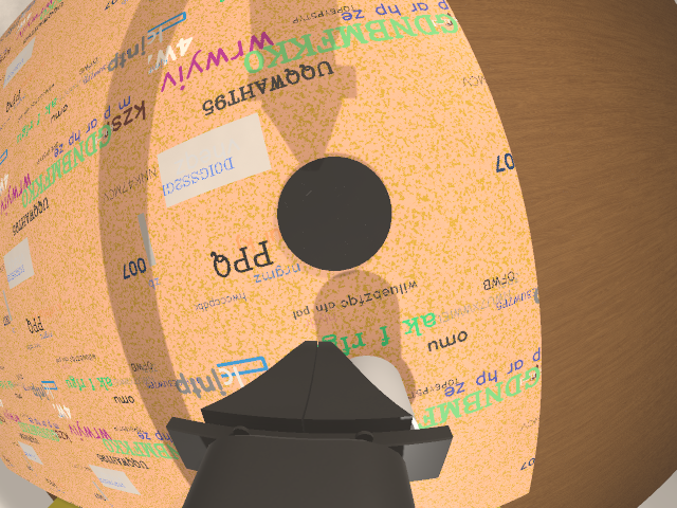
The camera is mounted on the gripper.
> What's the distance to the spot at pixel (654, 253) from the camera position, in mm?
Estimated at 1093 mm.
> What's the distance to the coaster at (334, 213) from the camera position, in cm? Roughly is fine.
Looks like 24 cm.
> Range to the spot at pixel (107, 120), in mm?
The spot at pixel (107, 120) sits about 236 mm away.
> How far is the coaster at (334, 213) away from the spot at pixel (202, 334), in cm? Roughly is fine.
About 17 cm, straight-line.
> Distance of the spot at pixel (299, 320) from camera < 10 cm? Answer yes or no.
no
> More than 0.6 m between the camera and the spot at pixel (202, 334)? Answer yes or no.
no
